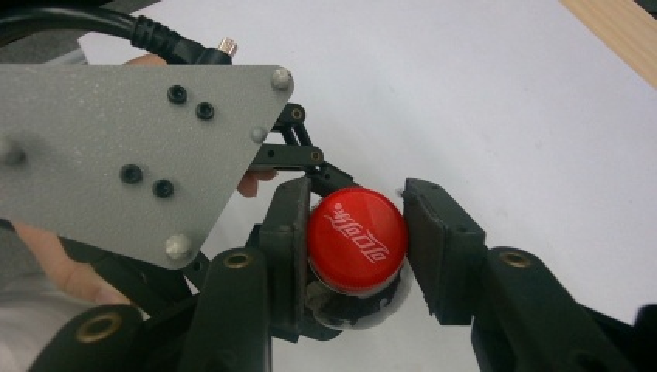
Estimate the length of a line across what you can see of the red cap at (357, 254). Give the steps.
True span ~ 3.6 cm
Edges: (357, 186), (357, 296)
Apparent span = 296 - 186 = 110 px
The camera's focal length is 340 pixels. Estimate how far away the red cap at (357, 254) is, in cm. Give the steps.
Distance = focal length * true span / apparent span = 340 * 3.6 / 110 = 11.1 cm
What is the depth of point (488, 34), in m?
0.37
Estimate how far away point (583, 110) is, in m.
0.34
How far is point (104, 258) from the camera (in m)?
0.09
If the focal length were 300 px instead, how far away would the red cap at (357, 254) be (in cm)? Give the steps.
Distance = focal length * true span / apparent span = 300 * 3.6 / 110 = 9.8 cm
